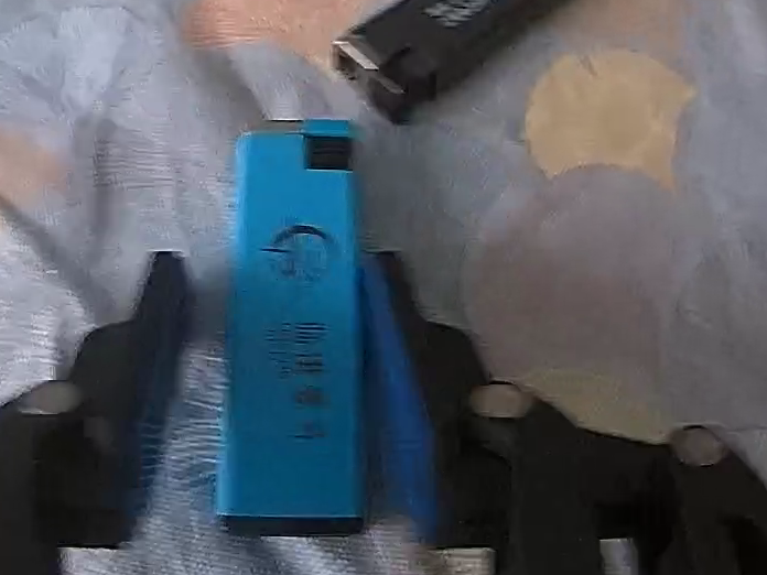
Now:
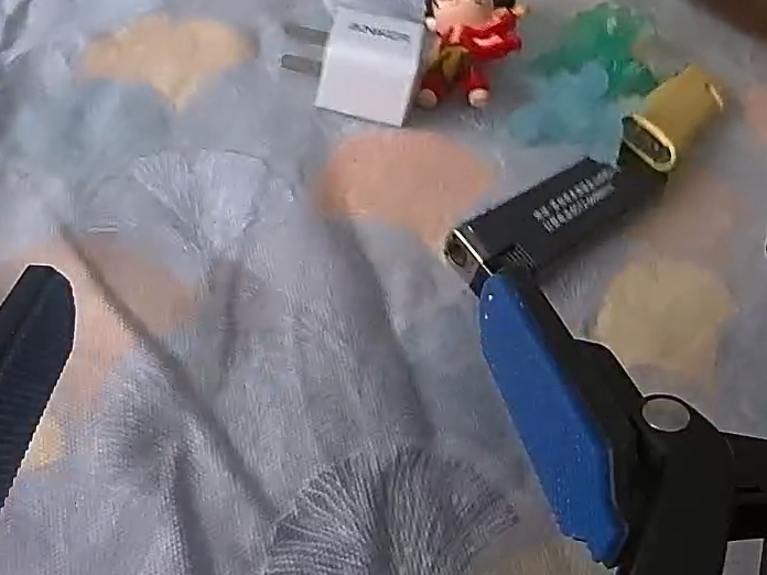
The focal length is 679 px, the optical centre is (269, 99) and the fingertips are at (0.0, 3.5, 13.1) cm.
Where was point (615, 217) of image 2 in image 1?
[530, 7]
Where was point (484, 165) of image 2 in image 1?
out of view
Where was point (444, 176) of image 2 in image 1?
out of view
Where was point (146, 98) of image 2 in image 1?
out of view
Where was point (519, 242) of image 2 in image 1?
[416, 43]
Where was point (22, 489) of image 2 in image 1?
out of view
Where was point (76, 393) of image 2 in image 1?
out of view
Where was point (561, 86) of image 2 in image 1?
out of view
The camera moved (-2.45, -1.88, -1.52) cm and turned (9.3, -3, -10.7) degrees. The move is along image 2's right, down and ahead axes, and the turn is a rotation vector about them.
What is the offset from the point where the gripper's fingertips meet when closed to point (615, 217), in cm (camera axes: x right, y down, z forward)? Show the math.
In image 1: (530, 7)
Lens distortion: too large to triangulate
Depth by eye ≈ 17.7 cm
Right of the camera ≈ 10.1 cm
Down from the camera ≈ 3.4 cm
From the fingertips = (right, down, depth) - fingertips = (10.1, 3.4, 17.7) - (0.0, 3.5, 13.1) = (10.1, -0.1, 4.6) cm
Between the fingers? no
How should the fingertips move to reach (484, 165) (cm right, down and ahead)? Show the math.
In image 1: out of view, so can't triangulate
Depth by eye ≈ 20.3 cm
Right of the camera ≈ 6.7 cm
Down from the camera ≈ 2.1 cm
From the fingertips = (right, down, depth) - fingertips = (6.7, 2.1, 20.3) - (0.0, 3.5, 13.1) = (6.7, -1.4, 7.2) cm
Between the fingers? no
